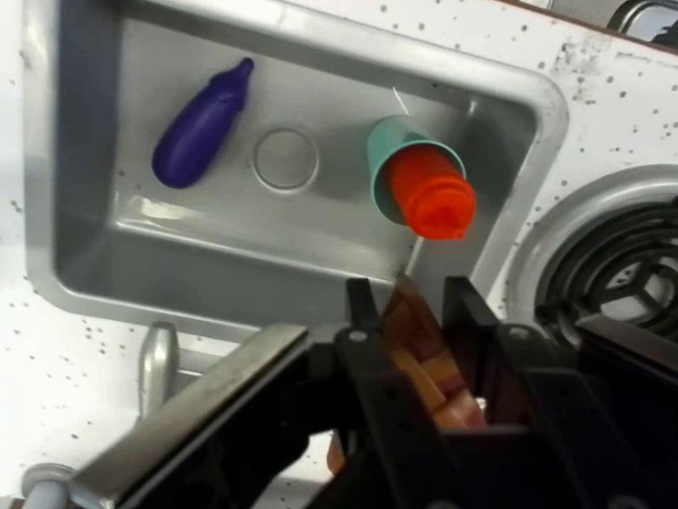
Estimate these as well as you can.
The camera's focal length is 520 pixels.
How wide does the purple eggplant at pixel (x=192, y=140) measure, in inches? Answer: 1.1 inches
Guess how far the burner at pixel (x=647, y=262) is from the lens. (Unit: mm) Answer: 281 millimetres
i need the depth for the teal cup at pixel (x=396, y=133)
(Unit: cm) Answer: 28.4 centimetres
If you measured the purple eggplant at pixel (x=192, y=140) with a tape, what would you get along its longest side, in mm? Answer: 87 millimetres
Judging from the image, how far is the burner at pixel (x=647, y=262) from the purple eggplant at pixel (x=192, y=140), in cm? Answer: 26.0 centimetres
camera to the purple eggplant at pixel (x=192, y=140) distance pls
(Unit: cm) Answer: 29.3 centimetres
